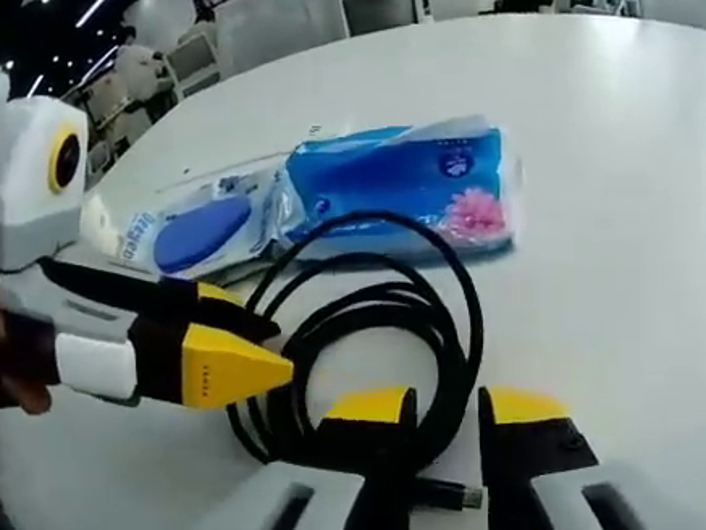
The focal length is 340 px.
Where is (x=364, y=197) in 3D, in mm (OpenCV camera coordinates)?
(6, -41, 207)

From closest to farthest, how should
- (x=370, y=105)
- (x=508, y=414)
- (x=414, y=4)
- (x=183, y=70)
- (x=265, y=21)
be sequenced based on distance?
(x=508, y=414) → (x=370, y=105) → (x=265, y=21) → (x=414, y=4) → (x=183, y=70)

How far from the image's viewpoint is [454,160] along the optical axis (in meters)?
0.19

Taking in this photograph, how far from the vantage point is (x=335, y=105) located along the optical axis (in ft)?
1.35

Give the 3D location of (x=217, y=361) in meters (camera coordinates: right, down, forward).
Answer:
(-0.048, 0.033, 0.109)

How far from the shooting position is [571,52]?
0.37 meters

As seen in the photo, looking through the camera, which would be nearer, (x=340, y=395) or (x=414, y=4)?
(x=340, y=395)

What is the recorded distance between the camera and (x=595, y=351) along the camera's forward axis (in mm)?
130

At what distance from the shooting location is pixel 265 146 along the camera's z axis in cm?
39.0

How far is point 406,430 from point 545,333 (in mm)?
98

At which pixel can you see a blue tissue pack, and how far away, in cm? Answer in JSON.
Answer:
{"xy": [393, 176], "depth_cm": 20.0}

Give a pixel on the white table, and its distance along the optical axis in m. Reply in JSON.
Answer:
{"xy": [671, 165], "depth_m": 0.177}

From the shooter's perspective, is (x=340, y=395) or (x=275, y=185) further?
(x=275, y=185)

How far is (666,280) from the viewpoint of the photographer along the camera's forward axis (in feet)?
0.43

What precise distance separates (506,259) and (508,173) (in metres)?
0.06

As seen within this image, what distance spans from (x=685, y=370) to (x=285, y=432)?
7.68 inches

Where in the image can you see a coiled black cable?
(454, 356)

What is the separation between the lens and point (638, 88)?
263 mm

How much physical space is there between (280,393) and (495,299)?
12.1 cm

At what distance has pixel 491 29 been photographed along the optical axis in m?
0.54
